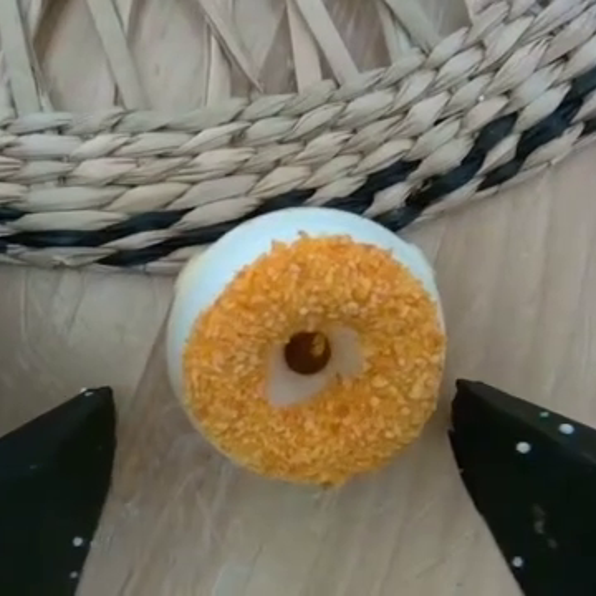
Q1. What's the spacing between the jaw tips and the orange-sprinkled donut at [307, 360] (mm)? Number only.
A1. 18

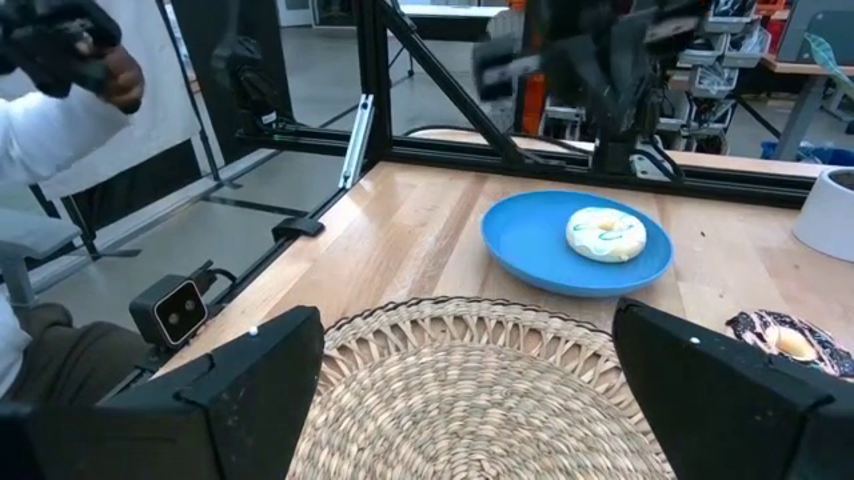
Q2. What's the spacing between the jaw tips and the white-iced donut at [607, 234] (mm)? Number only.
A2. 372

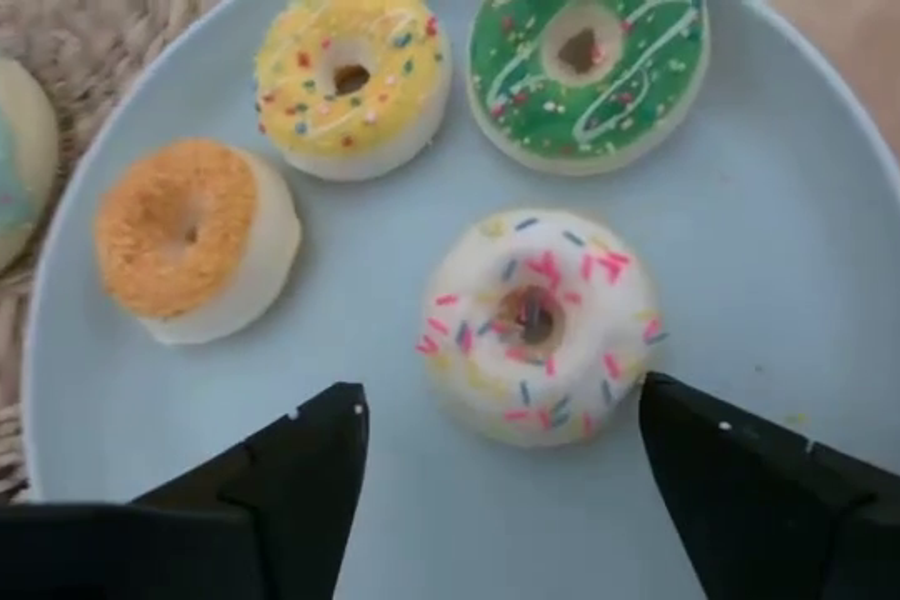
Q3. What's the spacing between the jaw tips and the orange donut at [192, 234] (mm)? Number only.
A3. 78

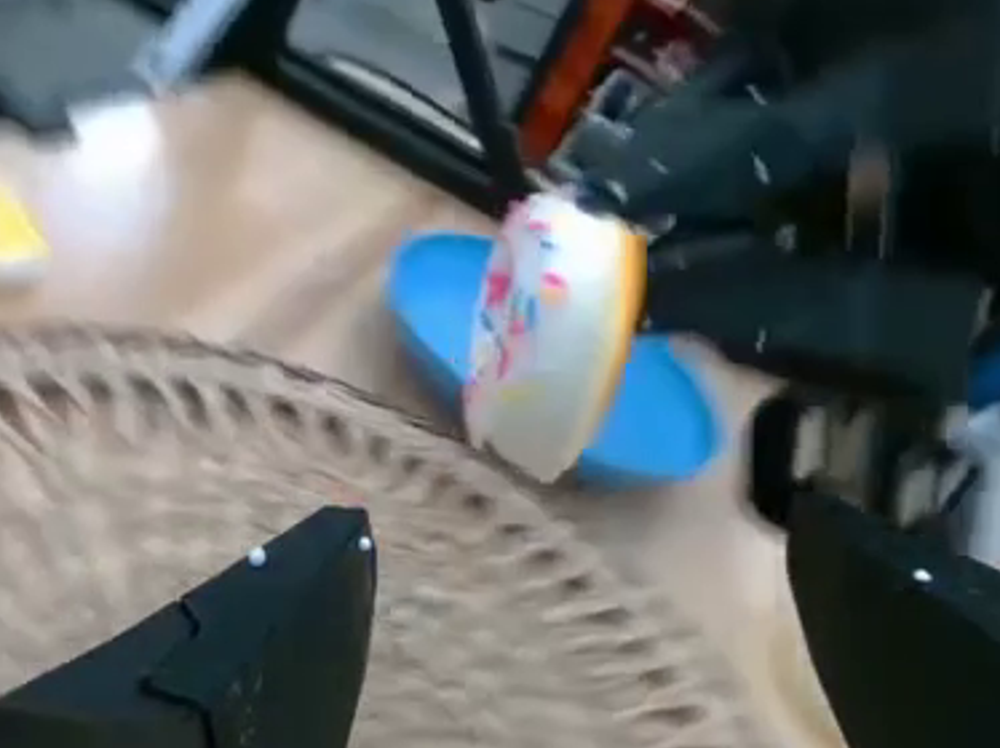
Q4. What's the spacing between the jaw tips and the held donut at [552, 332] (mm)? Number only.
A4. 32

